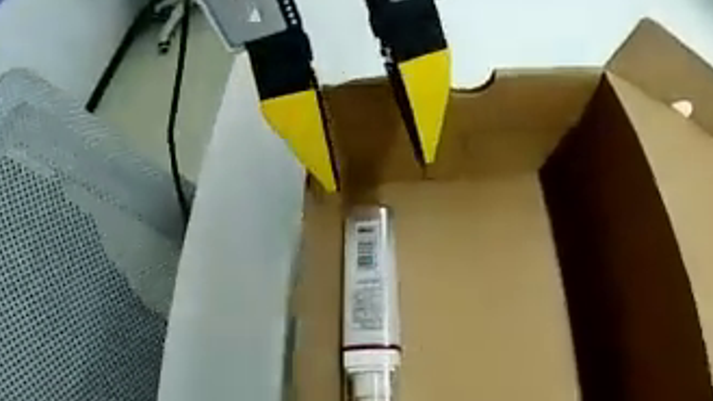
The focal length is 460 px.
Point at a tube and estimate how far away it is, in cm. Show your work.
Location: (371, 350)
Endpoints: (343, 319), (397, 319)
Size in the image = 397 - 343 = 54 px
Real size ≈ 2.6 cm
Depth = focal length × real size / size in the image = 460 × 2.6 / 54 = 22.1 cm
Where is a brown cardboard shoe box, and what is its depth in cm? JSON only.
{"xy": [623, 306], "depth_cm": 19.9}
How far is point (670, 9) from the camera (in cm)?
37.0
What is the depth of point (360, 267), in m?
0.23
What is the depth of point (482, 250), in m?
0.26
